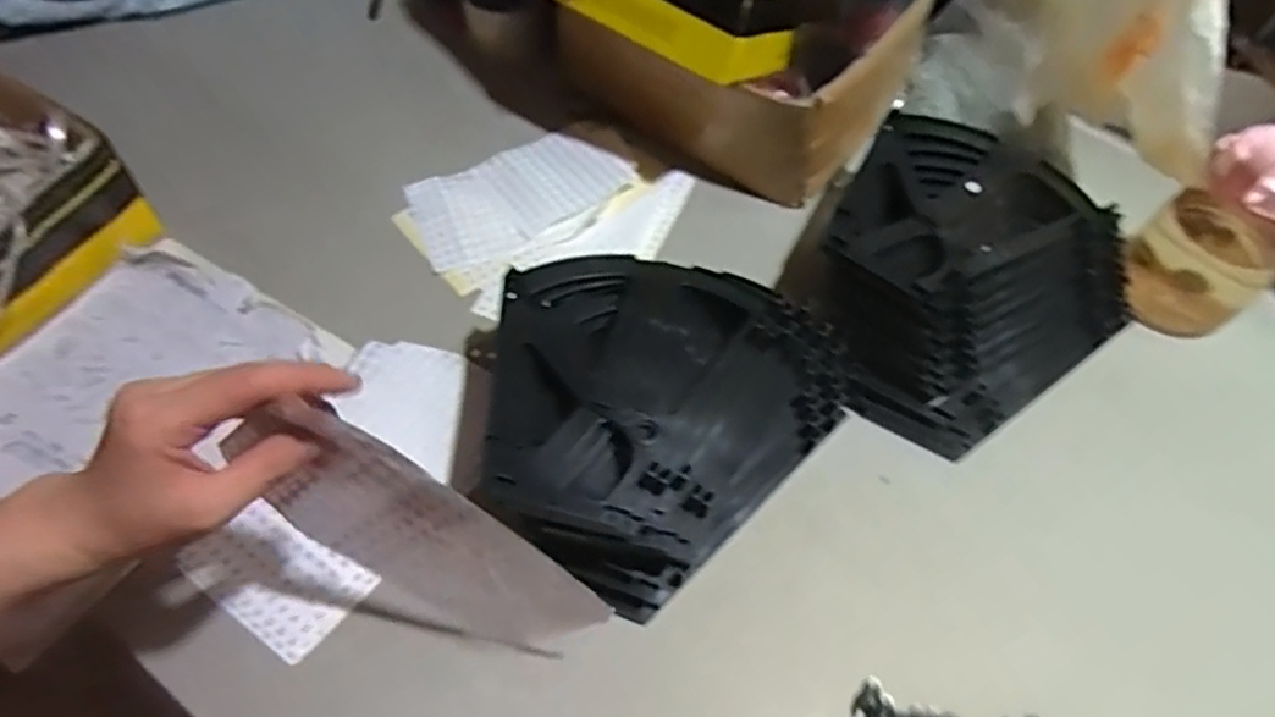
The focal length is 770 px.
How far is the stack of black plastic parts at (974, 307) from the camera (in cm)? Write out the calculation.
Edges: (1050, 164), (856, 414)
True span ≈ 28.9 cm
Span in the image = sqrt((1050 - 856)^2 + (414 - 164)^2) = 316 px
Distance = focal length * true span / span in the image = 770 * 28.9 / 316 = 70.4 cm
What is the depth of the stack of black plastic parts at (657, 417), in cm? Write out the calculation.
Edges: (755, 282), (538, 550)
True span ≈ 27.6 cm
Span in the image = sqrt((755 - 538)^2 + (550 - 282)^2) = 345 px
Distance = focal length * true span / span in the image = 770 * 27.6 / 345 = 61.6 cm
